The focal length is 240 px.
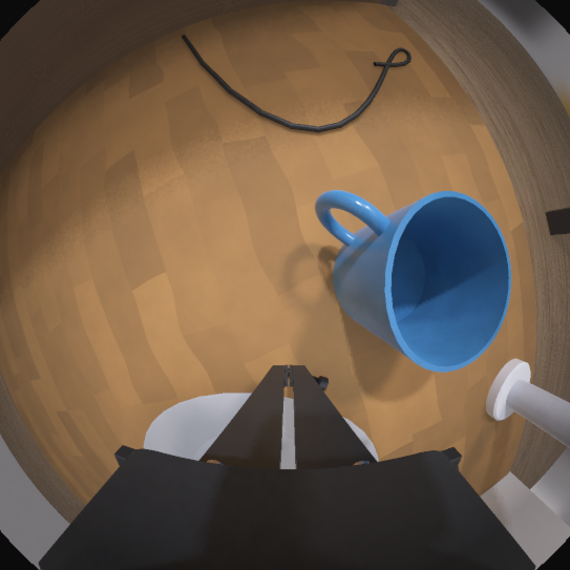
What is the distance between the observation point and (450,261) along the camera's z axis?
0.148m

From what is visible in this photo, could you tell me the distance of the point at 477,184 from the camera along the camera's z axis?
7.36 inches

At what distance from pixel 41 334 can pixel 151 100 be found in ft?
1.079

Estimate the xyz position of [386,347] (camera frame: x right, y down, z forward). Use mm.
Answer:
(93, 58, 196)

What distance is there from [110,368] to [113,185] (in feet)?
0.637

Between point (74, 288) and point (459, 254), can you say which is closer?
point (459, 254)

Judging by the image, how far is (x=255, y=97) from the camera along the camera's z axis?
0.179 m

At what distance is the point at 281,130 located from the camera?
0.182 m

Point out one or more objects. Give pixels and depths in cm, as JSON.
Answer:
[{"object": "mug", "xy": [427, 275], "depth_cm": 18.4}]

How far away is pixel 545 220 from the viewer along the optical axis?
0.857 meters

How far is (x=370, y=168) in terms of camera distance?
0.186 m

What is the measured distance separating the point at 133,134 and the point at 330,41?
0.257 meters

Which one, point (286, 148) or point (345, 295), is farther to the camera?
point (286, 148)

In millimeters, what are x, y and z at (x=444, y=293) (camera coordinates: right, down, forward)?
(127, 7, 157)

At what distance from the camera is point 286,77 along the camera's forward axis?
0.178m

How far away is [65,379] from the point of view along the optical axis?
0.640 feet

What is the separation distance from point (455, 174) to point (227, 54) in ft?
0.960
